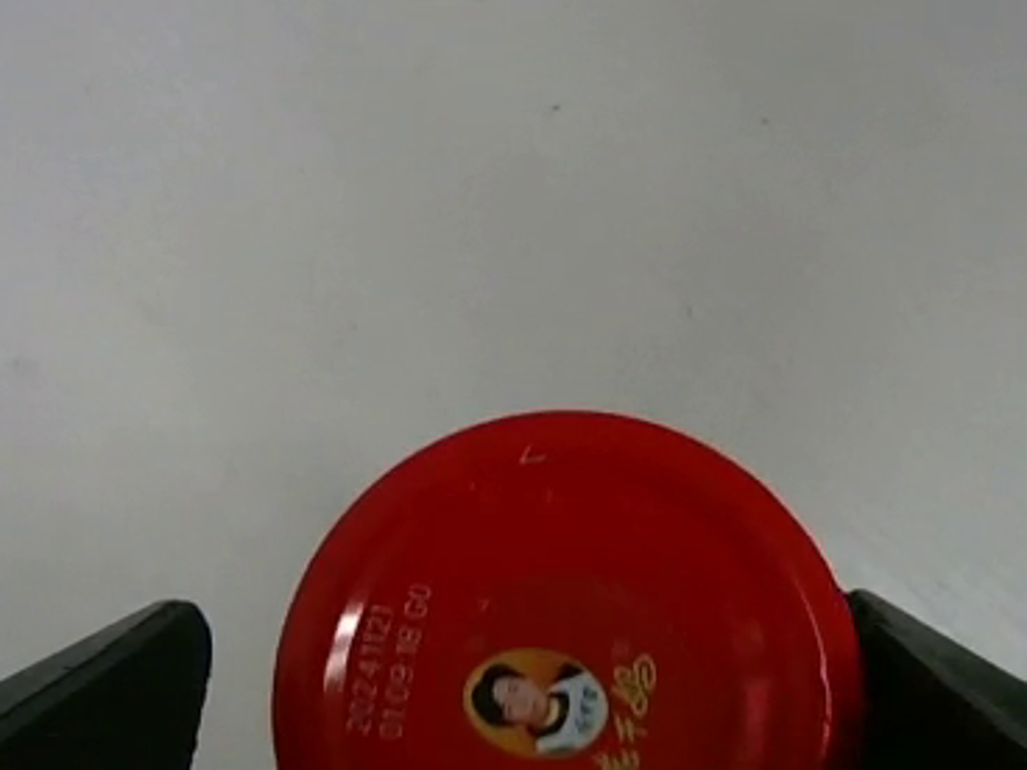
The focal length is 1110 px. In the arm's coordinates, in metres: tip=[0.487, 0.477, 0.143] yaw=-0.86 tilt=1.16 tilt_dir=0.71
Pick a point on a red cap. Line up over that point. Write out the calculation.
Red cap: at (570, 707)
Where the gripper would land: (513, 619)
Gap right in the picture ~ 0.009 m
Gap up in the picture ~ -0.014 m
Picture right, in the arm's axes = (cos(yaw), sin(yaw)) = (cos(-0.86), sin(-0.86)) = (0.652, -0.758)
Picture up, in the arm's axes = (-sin(yaw), cos(yaw)) = (0.758, 0.652)
Move = gap right * picture right + gap up * picture up = 0.009 * (0.652, -0.758) + (-0.014) * (0.758, 0.652) = (-0.005, -0.016) m
Goal = tip + move = (0.487, 0.477) + (-0.005, -0.016) = (0.482, 0.461) m
Length of the move = sqrt((-0.005)**2 + (-0.016)**2) = 0.017 m
Lined up before the move (within 0.02 m)? 0.017 < 0.02, so yes
